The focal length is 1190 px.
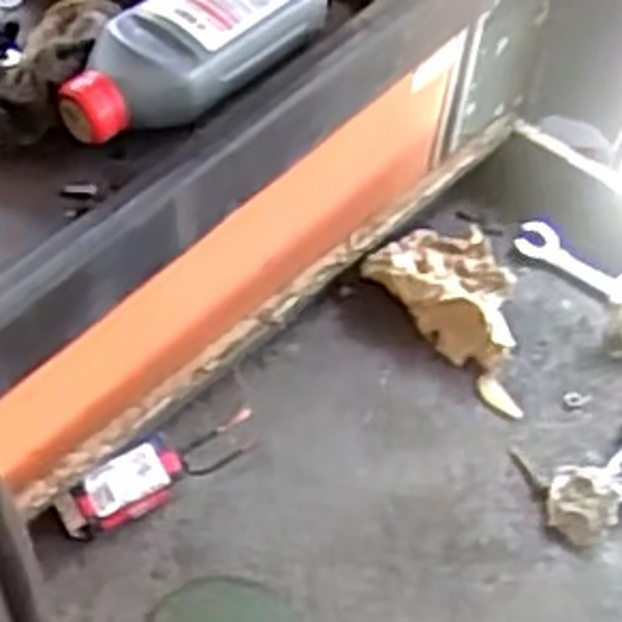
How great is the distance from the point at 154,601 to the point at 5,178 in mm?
257

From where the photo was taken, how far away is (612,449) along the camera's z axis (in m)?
0.755

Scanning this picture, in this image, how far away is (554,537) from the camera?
0.733m

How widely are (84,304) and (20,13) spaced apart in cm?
21.2

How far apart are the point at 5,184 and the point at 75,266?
0.079m

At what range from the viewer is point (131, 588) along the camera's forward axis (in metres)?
0.698

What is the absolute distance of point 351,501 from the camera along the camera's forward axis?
73.6cm

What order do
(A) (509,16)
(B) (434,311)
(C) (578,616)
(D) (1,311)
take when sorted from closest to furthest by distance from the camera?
(D) (1,311)
(C) (578,616)
(B) (434,311)
(A) (509,16)

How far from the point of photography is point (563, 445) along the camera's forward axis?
76.4 cm

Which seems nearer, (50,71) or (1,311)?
(1,311)

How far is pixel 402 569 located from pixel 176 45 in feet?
1.070

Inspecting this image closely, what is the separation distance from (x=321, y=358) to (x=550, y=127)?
0.246 meters

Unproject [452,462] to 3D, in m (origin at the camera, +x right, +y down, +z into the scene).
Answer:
(0.084, 0.091, 0.755)

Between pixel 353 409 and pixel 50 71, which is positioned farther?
pixel 353 409

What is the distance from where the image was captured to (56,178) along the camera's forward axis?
0.639 m

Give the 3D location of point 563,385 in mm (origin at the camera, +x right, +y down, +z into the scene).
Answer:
(158, 46, 794)

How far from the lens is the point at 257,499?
28.73 inches

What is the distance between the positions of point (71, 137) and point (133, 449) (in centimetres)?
19.0

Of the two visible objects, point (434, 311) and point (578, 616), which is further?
point (434, 311)

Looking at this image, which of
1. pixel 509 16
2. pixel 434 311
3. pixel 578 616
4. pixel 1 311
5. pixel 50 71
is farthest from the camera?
pixel 509 16

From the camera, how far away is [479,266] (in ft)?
2.687

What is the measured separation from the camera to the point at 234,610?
0.699 meters

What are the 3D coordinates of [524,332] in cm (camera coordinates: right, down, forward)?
(14.0, 1.3, 82.1)
